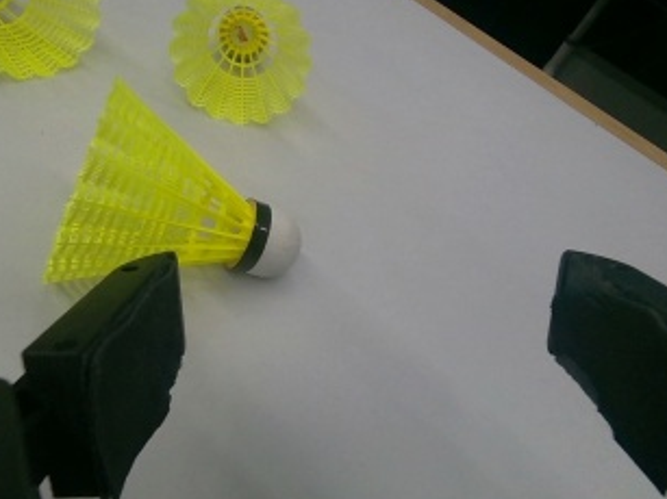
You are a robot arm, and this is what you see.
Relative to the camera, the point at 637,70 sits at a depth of 1474 mm.
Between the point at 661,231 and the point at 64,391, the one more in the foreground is the point at 64,391.
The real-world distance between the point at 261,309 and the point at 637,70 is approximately 1726 mm.
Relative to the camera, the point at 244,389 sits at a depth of 152 mm.
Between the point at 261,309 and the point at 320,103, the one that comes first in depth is the point at 261,309.
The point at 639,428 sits 73 mm from the camera.
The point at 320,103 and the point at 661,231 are 241 mm apart.
